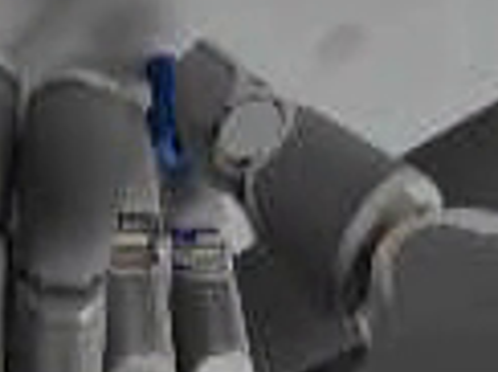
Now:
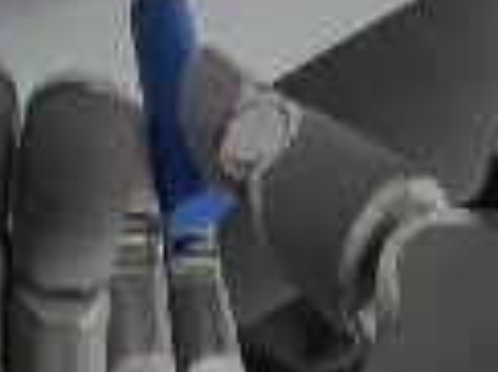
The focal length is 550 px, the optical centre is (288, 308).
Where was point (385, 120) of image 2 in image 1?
out of view
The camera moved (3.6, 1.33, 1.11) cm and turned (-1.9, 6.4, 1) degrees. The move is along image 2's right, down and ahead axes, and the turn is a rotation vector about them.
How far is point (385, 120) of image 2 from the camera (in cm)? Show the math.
Match in image 1: out of view, so can't triangulate
Estimated depth ~ 32.8 cm
